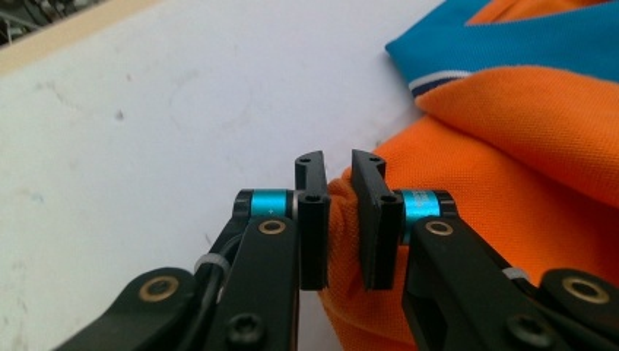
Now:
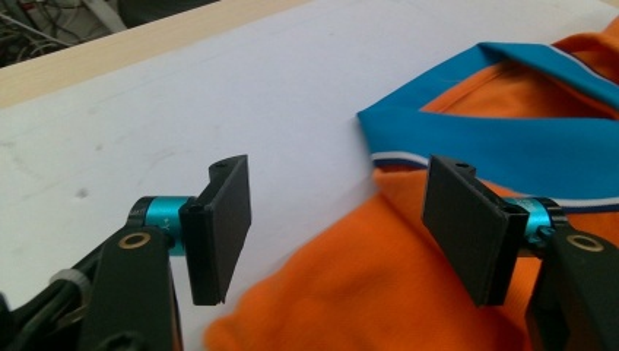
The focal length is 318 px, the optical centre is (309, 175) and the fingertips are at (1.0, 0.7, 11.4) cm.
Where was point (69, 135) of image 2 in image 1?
[101, 71]
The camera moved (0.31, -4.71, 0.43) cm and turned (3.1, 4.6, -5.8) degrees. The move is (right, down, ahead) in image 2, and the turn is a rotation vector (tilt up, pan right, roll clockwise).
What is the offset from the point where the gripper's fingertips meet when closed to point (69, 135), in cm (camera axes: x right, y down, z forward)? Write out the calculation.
Same point in image 1: (101, 71)
Lens distortion: small
Without the rotation = (101, 71) rotated by (-3.1, -4.6, 5.8) degrees = (78, 62)
Shift in y = 62 - 135 = -73 px
Pixels from centre = 62 - 175 = -113 px
Depth = (focal length * move down - pixels from centre * move ahead) / shift = (318 * (-4.71) - (-113) * 0.43) / (-73) = (-1497.78 - (-48.59)) / (-73) = -1449.19 / (-73) = 19.9 cm
Right of the camera: about -15.2 cm
Down from the camera: about -2.5 cm
From the fingertips = (right, down, depth) - fingertips = (-15.2, -2.5, 19.9) - (1.0, 0.7, 11.4) = (-16.2, -3.2, 8.5) cm
If I closed now, would that point be between the fingertips? no
